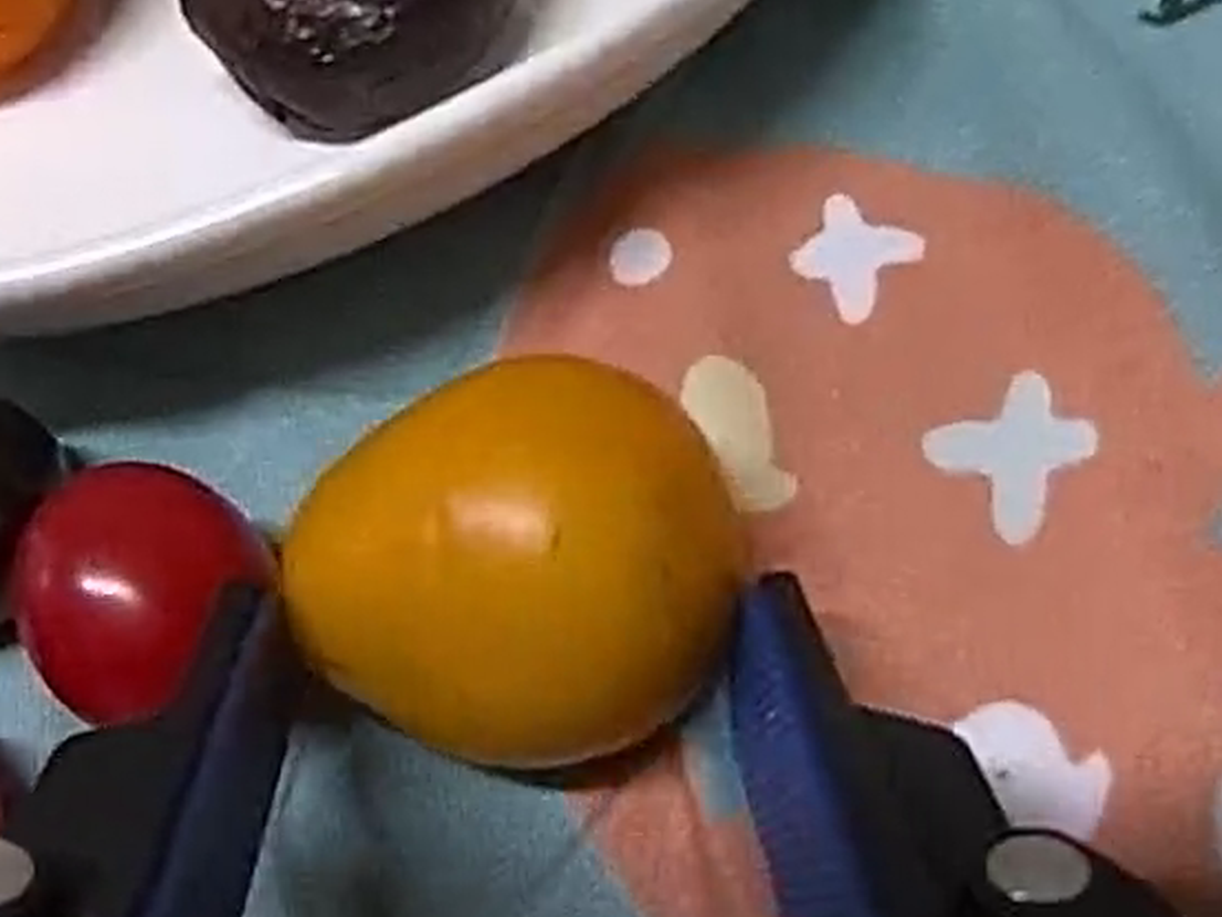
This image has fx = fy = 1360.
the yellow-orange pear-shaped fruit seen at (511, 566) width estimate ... 39 mm
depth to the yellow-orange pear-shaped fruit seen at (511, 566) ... 109 mm
